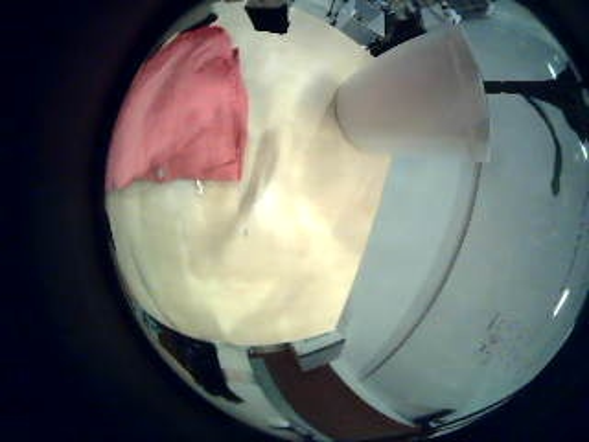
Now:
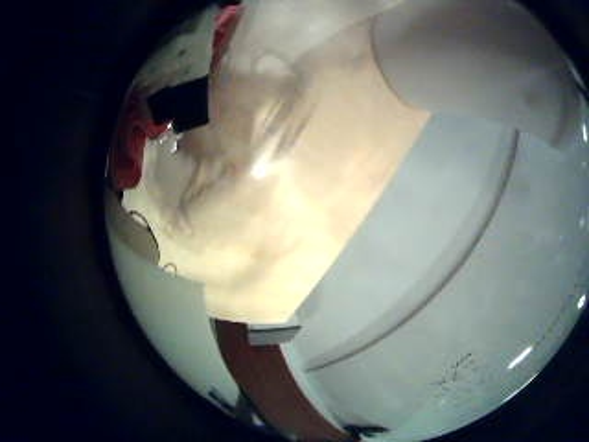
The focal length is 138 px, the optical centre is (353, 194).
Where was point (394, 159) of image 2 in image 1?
[377, 187]
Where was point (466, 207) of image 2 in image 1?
[453, 191]
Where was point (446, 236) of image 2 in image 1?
[443, 220]
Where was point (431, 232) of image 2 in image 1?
[430, 220]
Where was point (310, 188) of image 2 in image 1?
[332, 225]
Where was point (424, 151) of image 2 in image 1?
[405, 154]
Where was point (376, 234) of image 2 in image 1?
[386, 235]
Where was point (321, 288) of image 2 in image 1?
[353, 295]
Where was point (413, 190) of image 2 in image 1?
[405, 190]
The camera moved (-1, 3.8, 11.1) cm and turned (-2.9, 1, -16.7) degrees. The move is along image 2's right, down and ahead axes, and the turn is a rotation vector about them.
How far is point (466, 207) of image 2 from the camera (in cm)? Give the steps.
Same point in image 1: (453, 191)
Lens distortion: too large to triangulate
Estimated depth ≈ 45.2 cm
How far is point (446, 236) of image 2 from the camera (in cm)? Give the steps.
Same point in image 1: (443, 220)
Lens distortion: too large to triangulate
Estimated depth ≈ 47.4 cm
